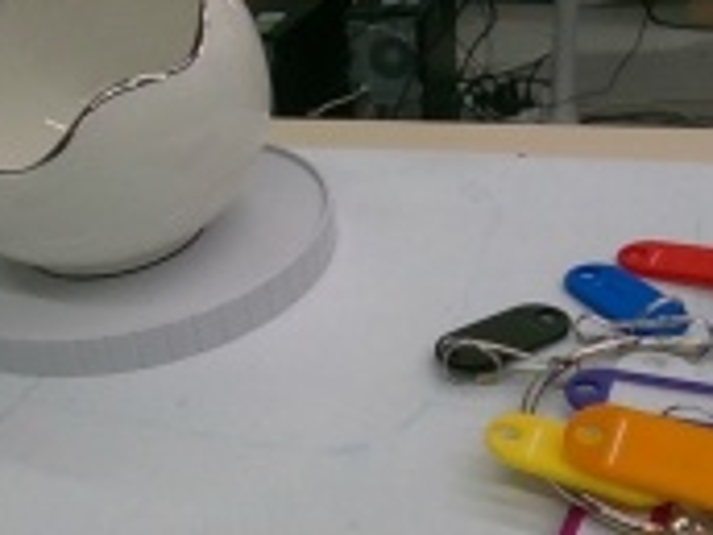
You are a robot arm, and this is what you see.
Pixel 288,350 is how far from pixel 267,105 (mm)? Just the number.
92
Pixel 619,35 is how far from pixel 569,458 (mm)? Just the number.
2356
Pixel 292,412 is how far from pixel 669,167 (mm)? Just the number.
206
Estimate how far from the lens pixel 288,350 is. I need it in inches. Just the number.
11.8
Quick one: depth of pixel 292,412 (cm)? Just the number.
27.2
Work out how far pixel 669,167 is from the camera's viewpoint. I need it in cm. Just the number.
39.3
